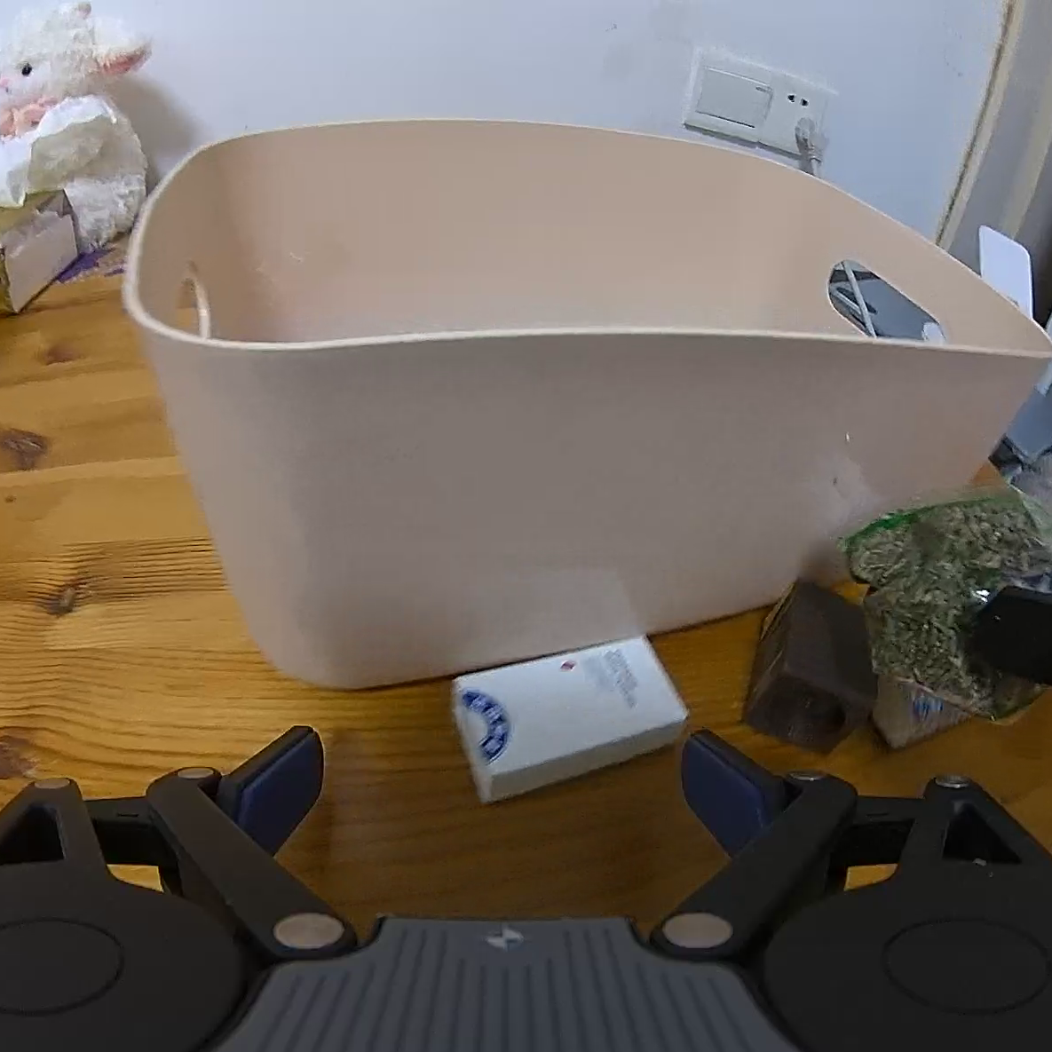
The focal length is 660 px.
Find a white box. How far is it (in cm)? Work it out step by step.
Location: (549, 719)
Opposite edges: (552, 656), (587, 771)
Size in pixels = √((587 − 552)² + (771 − 656)²) = 120 px
Physical size ≈ 3.4 cm
Distance from the camera = focal length × physical size ÷ size in pixels = 660 × 3.4 ÷ 120 = 18.7 cm
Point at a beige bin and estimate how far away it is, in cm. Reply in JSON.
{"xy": [495, 394], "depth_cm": 10.7}
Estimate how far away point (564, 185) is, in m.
0.269
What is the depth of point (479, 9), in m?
0.418
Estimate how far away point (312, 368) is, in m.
0.094
